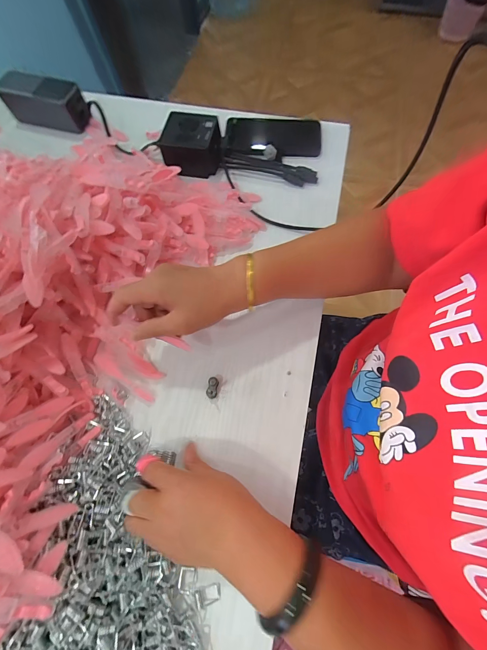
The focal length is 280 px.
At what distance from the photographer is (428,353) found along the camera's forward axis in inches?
9.01

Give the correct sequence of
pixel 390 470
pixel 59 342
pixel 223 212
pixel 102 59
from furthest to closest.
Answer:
pixel 102 59 → pixel 223 212 → pixel 59 342 → pixel 390 470

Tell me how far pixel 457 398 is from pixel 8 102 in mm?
759

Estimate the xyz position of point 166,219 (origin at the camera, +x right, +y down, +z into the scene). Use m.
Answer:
(-0.097, -0.133, 0.389)

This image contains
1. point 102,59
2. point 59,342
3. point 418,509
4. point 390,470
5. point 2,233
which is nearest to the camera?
point 418,509

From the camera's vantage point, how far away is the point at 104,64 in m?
1.233

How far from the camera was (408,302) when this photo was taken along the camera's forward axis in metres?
0.263

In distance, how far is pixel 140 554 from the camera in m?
0.253

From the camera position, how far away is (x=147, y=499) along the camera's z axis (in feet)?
0.765

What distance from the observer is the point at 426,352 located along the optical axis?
0.754 ft

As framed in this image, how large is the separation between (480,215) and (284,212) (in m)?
0.292

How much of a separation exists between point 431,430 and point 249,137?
53.1 centimetres

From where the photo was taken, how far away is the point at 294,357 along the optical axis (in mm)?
339

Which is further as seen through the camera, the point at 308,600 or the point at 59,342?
the point at 59,342

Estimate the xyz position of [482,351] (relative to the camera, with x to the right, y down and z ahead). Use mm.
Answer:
(178, 20, 195)

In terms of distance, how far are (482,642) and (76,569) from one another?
30.1 centimetres

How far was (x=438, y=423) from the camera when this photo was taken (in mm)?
210

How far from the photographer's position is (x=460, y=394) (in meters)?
0.201

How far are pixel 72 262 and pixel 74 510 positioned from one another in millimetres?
245

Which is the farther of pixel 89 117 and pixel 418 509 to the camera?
pixel 89 117

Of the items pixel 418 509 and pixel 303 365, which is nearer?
pixel 418 509

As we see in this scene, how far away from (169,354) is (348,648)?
30.6 centimetres

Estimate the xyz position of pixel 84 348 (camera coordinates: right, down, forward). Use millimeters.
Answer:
(-186, 31, 348)
